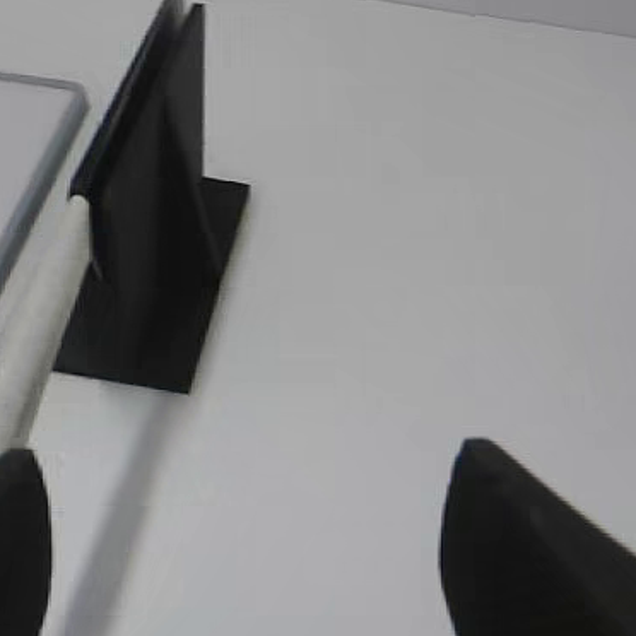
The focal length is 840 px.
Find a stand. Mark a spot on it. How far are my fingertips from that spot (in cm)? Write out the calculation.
Where the fingertips would meet: pixel (251, 513), depth ~ 12.1 cm
Stand: pixel (146, 216), depth ~ 38.1 cm
Ahead = object depth - fingertip depth = 38.1 - 12.1 = 26.0 cm
Right of the fingertips ~ -5.1 cm
Down from the fingertips ~ -8.1 cm
Distance = sqrt(ahead**2 + right**2 + down**2) = sqrt(26.0**2 + (-5.1)**2 + (-8.1)**2) = 27.7 cm
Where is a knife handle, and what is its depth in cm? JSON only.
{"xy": [21, 361], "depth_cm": 27.1}
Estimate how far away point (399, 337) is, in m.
0.441
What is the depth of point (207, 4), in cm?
62.6
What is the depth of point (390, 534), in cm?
37.3
